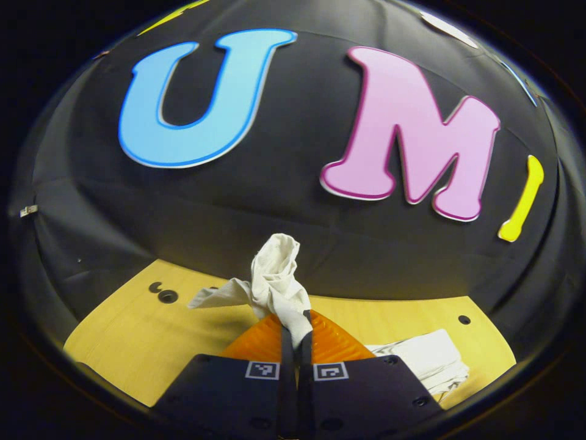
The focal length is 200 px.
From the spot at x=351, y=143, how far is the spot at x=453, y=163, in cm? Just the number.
19.2
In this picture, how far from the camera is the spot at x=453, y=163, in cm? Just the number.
23.6
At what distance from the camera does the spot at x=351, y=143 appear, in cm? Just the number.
24.9
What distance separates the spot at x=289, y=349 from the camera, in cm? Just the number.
7.8
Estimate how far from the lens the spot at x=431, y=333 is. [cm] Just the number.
32.9
